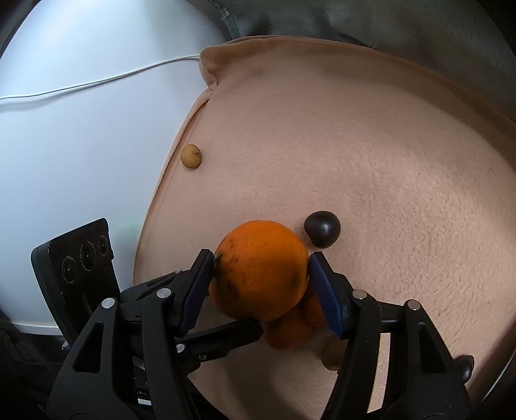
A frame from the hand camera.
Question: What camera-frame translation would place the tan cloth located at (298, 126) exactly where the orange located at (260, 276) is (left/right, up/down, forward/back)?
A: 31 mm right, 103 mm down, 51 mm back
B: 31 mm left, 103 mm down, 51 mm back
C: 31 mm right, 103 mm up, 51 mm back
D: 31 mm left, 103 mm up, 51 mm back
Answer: B: 31 mm left, 103 mm down, 51 mm back

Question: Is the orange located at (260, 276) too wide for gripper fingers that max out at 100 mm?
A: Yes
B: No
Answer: B: No

